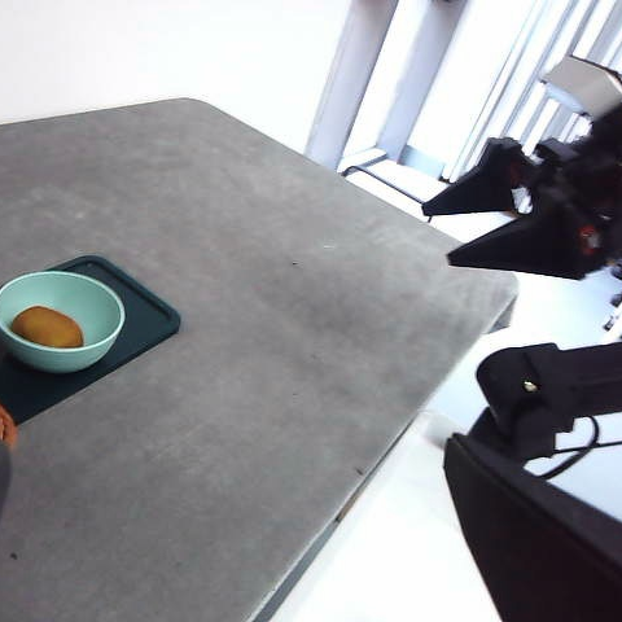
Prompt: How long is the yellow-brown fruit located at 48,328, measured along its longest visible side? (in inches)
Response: 2.5 inches end to end.

